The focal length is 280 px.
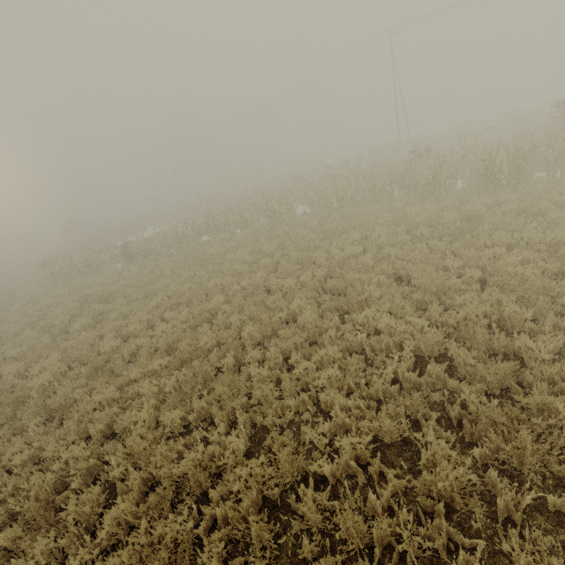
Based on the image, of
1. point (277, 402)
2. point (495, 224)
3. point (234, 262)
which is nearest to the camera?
point (277, 402)

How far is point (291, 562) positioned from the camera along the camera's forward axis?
3432 mm

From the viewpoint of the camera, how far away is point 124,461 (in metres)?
4.82

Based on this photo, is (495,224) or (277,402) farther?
(495,224)

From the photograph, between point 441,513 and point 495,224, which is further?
point 495,224

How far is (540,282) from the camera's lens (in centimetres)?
580

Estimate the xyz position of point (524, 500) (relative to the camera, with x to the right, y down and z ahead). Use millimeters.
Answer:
(2667, 2405, 3109)

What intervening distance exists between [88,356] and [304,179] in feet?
69.2

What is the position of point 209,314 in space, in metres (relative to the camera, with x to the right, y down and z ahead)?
(-2.46, 1.09, 9.55)

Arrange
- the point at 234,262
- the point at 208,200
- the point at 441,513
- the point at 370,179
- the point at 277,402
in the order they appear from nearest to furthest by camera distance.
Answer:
the point at 441,513 < the point at 277,402 < the point at 234,262 < the point at 370,179 < the point at 208,200

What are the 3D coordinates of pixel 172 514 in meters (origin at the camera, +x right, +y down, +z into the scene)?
(-1.55, 3.27, 3.98)

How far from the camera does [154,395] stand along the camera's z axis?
20.8 feet

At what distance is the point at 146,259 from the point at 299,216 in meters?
10.6

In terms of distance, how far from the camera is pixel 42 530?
4.32 meters

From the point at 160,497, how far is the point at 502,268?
8.34 metres

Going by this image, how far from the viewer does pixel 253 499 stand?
155 inches

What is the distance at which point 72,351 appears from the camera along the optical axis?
897 cm

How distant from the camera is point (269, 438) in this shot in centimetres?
461

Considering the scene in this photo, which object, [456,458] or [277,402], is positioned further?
[277,402]

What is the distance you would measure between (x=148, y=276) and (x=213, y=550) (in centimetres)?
1399
